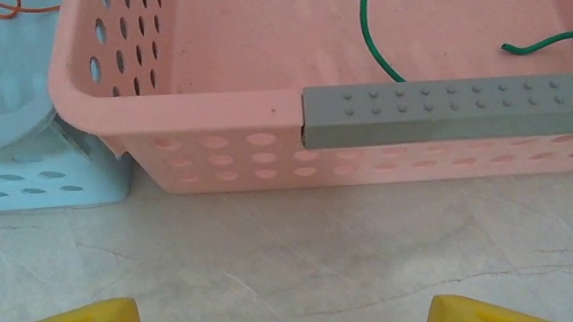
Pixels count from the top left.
**Question:** To get to the pink basket @ <198, 29> in this view, which way must the grey block @ <353, 115> slide, left or right?
**Answer:** left

**Question:** Hey, can you tell me whether the grey block @ <353, 115> is closer to the camera or farther from it than the pink basket @ <198, 29>?
**Answer:** closer

**Question:** In the image, should the grey block @ <353, 115> move up or down to reach the pink basket @ <198, 29>?
**Answer:** up

